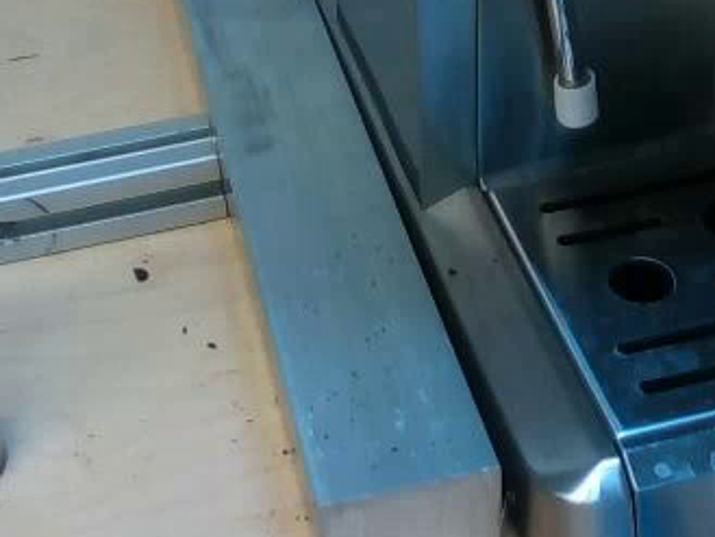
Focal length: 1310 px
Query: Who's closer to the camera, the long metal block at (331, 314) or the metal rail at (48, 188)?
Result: the long metal block
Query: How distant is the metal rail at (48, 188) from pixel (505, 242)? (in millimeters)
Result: 176 mm
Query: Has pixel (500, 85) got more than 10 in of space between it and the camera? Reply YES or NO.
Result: YES
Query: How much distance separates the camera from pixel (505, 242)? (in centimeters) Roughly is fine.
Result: 40 cm
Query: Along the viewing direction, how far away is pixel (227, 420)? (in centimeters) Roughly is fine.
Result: 43 cm
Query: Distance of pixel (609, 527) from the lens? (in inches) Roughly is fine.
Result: 13 in
